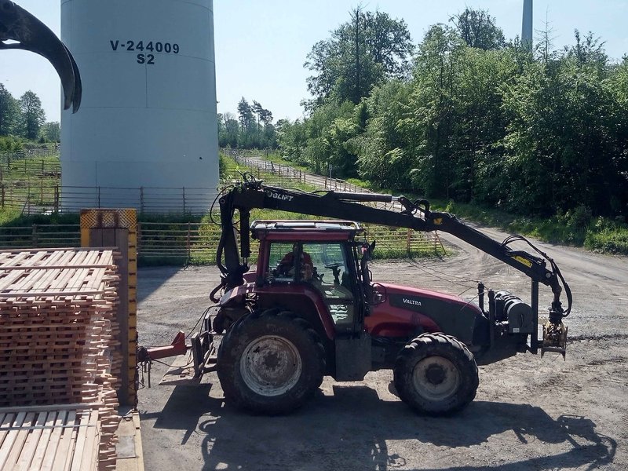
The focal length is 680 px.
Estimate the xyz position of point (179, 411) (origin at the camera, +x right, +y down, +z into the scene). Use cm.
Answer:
(-189, 247, 952)

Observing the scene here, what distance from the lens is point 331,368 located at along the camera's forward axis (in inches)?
380

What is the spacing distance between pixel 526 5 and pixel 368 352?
48.4 m

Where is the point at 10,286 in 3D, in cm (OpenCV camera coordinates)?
(-279, 47, 626)

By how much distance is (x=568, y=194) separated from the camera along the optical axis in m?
32.6

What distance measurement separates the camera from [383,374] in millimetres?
11297

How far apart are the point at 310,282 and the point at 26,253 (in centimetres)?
373

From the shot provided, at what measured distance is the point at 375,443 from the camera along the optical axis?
8.47 m

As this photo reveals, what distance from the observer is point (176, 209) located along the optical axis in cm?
3152

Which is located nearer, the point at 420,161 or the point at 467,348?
the point at 467,348

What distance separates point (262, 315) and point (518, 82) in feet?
102

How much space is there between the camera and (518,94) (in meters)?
33.8

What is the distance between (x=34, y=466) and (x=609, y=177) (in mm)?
31078

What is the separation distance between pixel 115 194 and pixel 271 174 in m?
26.6

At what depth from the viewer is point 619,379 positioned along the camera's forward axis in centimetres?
1121

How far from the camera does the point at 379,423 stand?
916 centimetres

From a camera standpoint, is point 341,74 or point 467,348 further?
point 341,74

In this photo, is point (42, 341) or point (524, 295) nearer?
point (42, 341)

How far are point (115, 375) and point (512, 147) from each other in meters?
28.4

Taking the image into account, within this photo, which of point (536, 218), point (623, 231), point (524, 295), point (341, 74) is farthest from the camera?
point (341, 74)

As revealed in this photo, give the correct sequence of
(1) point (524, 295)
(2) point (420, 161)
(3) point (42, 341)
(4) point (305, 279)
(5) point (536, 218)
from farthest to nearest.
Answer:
(2) point (420, 161) > (5) point (536, 218) > (1) point (524, 295) > (4) point (305, 279) > (3) point (42, 341)

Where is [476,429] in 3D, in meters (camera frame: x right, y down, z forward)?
(2.14, 2.56, 8.96)

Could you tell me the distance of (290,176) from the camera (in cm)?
5872
